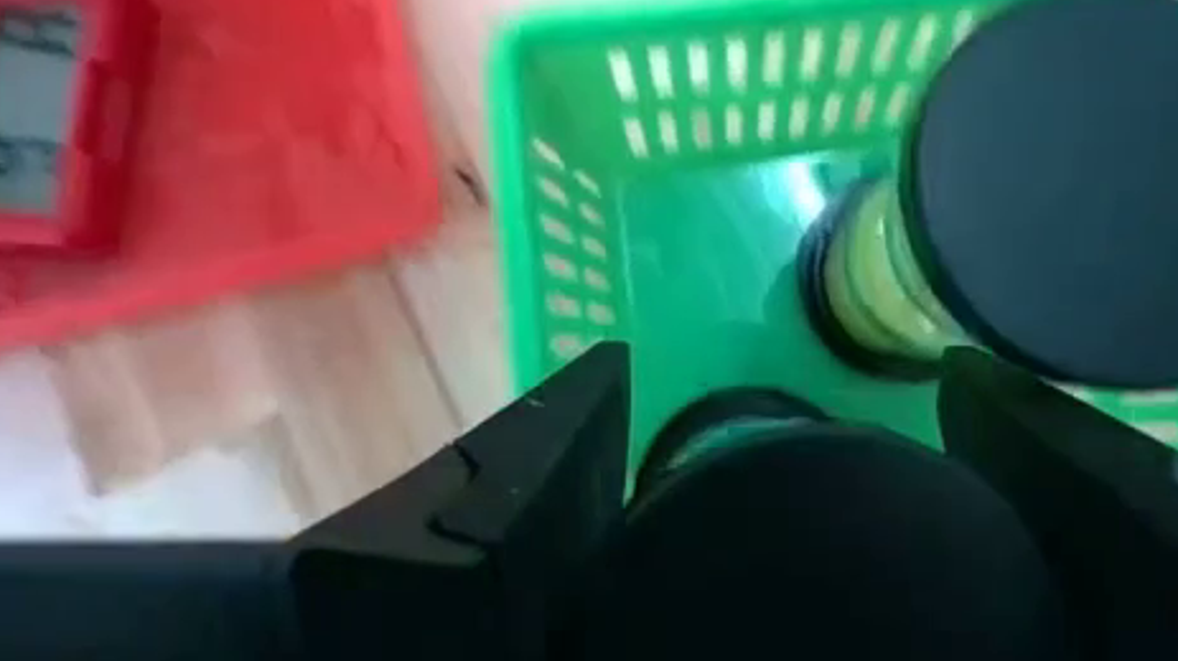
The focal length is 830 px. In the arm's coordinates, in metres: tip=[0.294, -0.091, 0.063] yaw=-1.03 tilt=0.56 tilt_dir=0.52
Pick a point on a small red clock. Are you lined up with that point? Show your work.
Small red clock: pixel (49, 85)
Going straight down, the gripper lands at: (754, 391)
Gap right in the picture ≈ -0.155 m
Gap up in the picture ≈ 0.064 m
Picture right, in the arm's axes = (cos(yaw), sin(yaw)) = (cos(-1.03), sin(-1.03)) = (0.515, -0.857)
Picture up, in the arm's axes = (-sin(yaw), cos(yaw)) = (0.857, 0.515)
Move = gap right * picture right + gap up * picture up = -0.155 * (0.515, -0.857) + 0.064 * (0.857, 0.515) = (-0.025, 0.166) m
Goal = tip + move = (0.294, -0.091) + (-0.025, 0.166) = (0.269, 0.075) m
Distance to move = sqrt((-0.025)^2 + 0.166^2) = 0.168 m
Lined up (within 0.02 m)? 0.168 >= 0.02, so no
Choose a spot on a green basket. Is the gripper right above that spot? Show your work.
Green basket: pixel (698, 110)
Going straight down, the gripper lands at: (754, 391)
Gap right in the picture ≈ -0.013 m
Gap up in the picture ≈ 0.054 m
Picture right, in the arm's axes = (cos(yaw), sin(yaw)) = (cos(-1.03), sin(-1.03)) = (0.515, -0.857)
Picture up, in the arm's axes = (-sin(yaw), cos(yaw)) = (0.857, 0.515)
Move = gap right * picture right + gap up * picture up = -0.013 * (0.515, -0.857) + 0.054 * (0.857, 0.515) = (0.040, 0.039) m
Goal = tip + move = (0.294, -0.091) + (0.040, 0.039) = (0.334, -0.052) m
Distance to move = sqrt(0.040^2 + 0.039^2) = 0.056 m
Lined up (within 0.02 m)? 0.056 >= 0.02, so no
